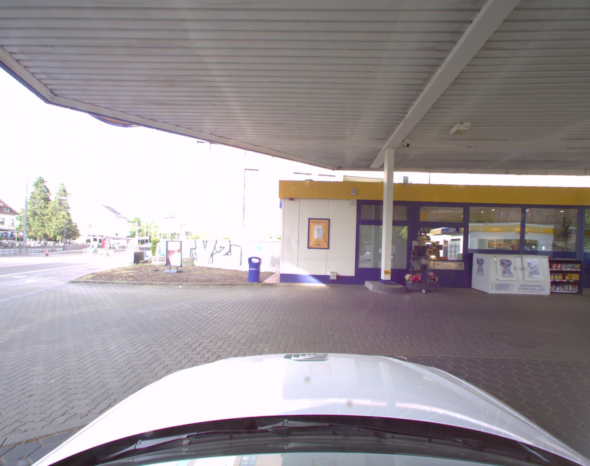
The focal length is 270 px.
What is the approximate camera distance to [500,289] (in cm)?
796

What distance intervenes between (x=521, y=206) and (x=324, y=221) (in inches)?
263

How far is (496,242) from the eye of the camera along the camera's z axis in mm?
13502

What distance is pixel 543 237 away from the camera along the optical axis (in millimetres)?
12460

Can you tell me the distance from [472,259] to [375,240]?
3.31m

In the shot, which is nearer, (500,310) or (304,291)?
(500,310)

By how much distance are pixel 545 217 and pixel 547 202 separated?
148 inches

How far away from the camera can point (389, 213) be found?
835cm

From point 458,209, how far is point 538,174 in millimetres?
3627

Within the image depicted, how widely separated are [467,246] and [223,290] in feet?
27.4

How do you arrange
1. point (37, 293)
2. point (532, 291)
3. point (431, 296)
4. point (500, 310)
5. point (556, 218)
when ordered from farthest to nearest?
point (556, 218) → point (37, 293) → point (532, 291) → point (431, 296) → point (500, 310)

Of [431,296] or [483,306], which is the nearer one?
[483,306]

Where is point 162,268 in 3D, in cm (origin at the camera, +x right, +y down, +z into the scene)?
(-762, 207, 1569)

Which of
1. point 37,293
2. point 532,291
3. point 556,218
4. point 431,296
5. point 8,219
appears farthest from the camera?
point 8,219

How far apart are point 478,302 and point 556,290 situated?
151 inches

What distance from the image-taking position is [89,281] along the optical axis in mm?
11001

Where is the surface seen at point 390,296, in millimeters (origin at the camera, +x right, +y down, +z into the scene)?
(2713, 1760, 7393)

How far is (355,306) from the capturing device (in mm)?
6330

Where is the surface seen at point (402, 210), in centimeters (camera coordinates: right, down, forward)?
(374, -78, 929)

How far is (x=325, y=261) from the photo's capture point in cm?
927

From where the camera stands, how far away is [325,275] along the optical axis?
9.28 meters

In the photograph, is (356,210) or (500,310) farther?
(356,210)

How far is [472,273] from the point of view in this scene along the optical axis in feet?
29.2
